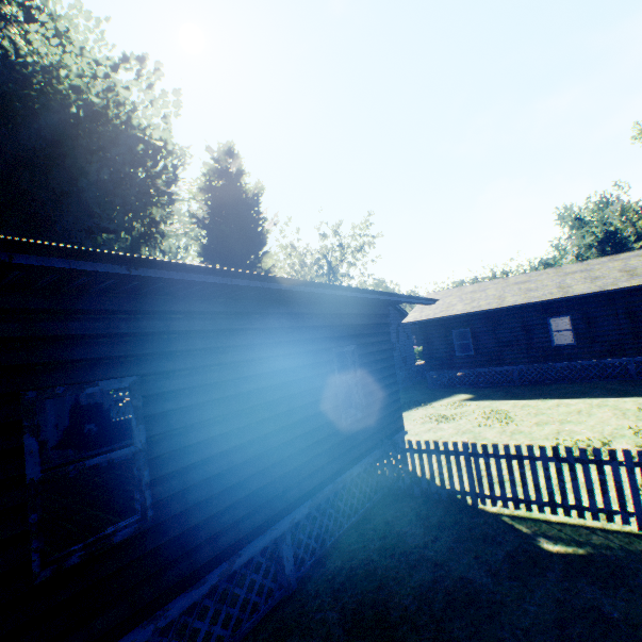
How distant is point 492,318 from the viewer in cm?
2015

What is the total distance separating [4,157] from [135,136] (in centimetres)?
492

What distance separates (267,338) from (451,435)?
8951 millimetres

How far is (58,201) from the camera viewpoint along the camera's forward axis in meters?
14.8

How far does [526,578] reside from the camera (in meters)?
4.80

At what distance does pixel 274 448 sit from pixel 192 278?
10.7 feet

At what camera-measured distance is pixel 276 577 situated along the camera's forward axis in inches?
217

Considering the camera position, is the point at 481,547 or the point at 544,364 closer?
the point at 481,547

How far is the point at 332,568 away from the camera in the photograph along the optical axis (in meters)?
5.58

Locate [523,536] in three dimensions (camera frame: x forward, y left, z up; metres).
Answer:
(5.75, -3.40, -3.62)

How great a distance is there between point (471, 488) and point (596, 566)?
7.34 feet

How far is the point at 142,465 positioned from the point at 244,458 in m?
1.46

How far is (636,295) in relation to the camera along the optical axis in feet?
54.5

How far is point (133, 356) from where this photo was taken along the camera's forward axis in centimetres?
378

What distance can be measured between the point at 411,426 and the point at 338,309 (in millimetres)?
8266

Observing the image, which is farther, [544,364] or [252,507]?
[544,364]

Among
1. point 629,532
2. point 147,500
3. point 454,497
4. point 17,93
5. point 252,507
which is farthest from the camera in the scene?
point 17,93

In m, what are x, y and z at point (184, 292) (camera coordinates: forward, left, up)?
(4.17, 1.67, 0.35)

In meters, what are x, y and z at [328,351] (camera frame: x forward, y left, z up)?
(6.96, -0.15, -0.63)

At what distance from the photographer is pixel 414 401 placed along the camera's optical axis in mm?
18521

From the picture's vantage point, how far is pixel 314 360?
653 centimetres

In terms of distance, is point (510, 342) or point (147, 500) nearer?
point (147, 500)

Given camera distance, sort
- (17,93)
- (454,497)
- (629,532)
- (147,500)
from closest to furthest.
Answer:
(147,500), (629,532), (454,497), (17,93)
